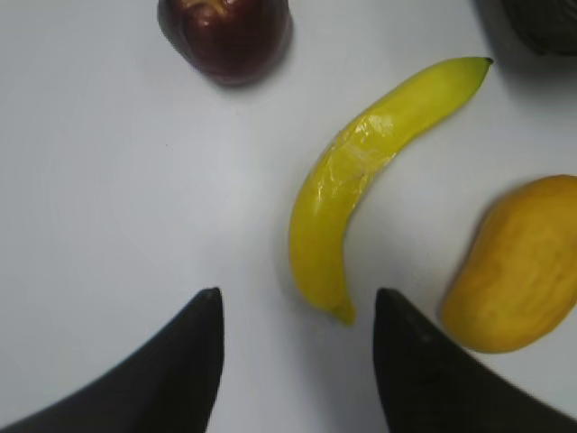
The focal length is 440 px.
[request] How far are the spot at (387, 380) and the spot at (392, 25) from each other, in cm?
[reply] about 24.0 centimeters
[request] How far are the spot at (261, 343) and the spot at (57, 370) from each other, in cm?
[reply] about 13.1 centimeters
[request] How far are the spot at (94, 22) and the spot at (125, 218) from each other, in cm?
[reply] about 12.6 centimeters
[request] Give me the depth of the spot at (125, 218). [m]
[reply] about 0.284 meters
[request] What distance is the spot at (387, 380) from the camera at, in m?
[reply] about 0.107 meters
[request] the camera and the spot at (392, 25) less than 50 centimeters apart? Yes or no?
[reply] yes
